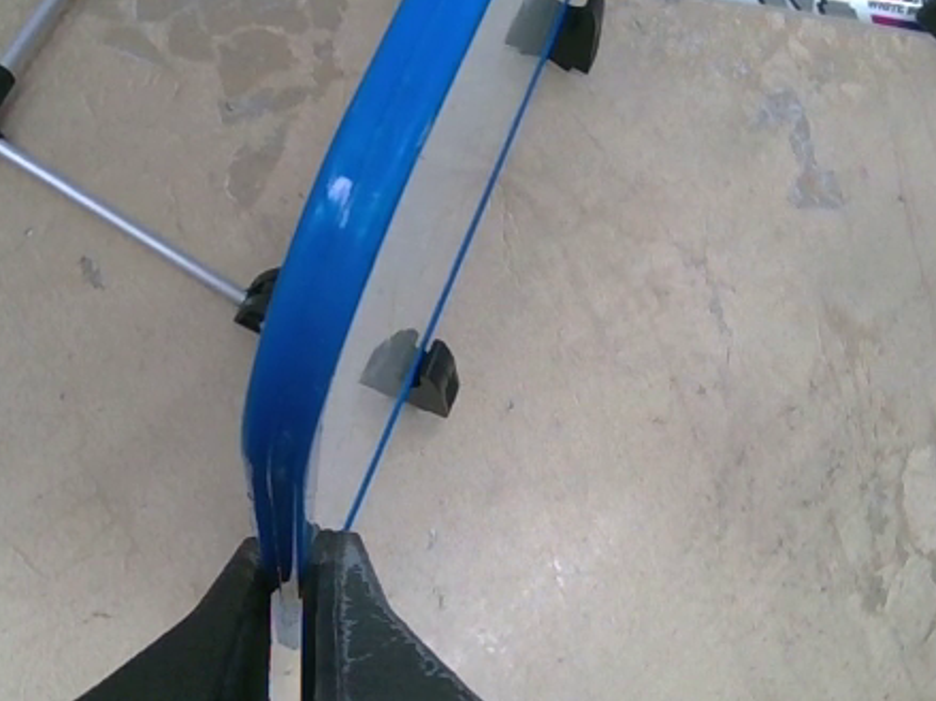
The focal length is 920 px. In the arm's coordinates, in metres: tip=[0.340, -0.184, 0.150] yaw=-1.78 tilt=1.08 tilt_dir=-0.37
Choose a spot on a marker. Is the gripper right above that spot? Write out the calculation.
Marker: at (883, 5)
Spot straight below the gripper: (187, 571)
Offset right in the image ≈ 0.143 m
Offset up in the image ≈ 0.135 m
Image right, in the arm's axes = (cos(yaw), sin(yaw)) = (cos(-1.78), sin(-1.78)) = (-0.208, -0.978)
Image up, in the arm's axes = (-sin(yaw), cos(yaw)) = (0.978, -0.208)
Move = offset right · image right + offset up · image up = 0.143 · (-0.208, -0.978) + 0.135 · (0.978, -0.208) = (0.102, -0.168) m
Target = tip + move = (0.340, -0.184) + (0.102, -0.168) = (0.442, -0.352) m
Length of the move = √(0.102² + (-0.168)²) = 0.197 m
Lined up (within 0.02 m)? 0.197 ≥ 0.02, so no
